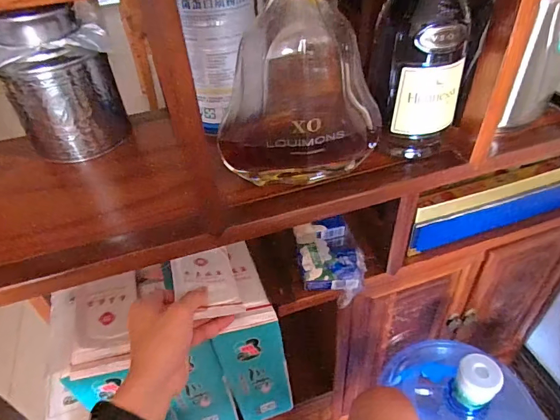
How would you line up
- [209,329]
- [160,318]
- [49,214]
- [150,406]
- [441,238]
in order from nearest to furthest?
[150,406]
[160,318]
[209,329]
[49,214]
[441,238]

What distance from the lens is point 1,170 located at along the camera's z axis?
0.520m

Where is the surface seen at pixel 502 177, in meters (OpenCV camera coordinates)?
(0.328, -0.048, 0.608)

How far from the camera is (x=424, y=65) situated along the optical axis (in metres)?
0.422

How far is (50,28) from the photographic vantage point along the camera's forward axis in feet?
1.496

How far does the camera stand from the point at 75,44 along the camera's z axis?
45.0cm

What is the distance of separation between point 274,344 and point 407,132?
1.099ft

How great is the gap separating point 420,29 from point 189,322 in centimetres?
37.2

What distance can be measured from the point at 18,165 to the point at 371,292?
498 millimetres

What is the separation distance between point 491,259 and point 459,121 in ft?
0.875

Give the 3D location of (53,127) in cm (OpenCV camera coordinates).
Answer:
(-27.2, -9.9, 49.7)

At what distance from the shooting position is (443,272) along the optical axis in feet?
2.053

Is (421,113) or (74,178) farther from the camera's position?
(74,178)

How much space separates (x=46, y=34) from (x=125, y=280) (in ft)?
1.035

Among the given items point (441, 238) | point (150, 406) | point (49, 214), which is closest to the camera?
point (150, 406)

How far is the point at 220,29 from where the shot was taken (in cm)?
45.4

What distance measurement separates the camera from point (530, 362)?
926mm

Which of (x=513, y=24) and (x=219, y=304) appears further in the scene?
(x=219, y=304)

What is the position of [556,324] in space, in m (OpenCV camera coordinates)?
(0.553, 0.228, 0.825)

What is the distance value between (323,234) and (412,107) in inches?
8.24

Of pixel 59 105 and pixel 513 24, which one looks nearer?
pixel 513 24

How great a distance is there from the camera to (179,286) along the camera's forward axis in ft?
1.598

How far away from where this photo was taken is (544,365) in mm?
875
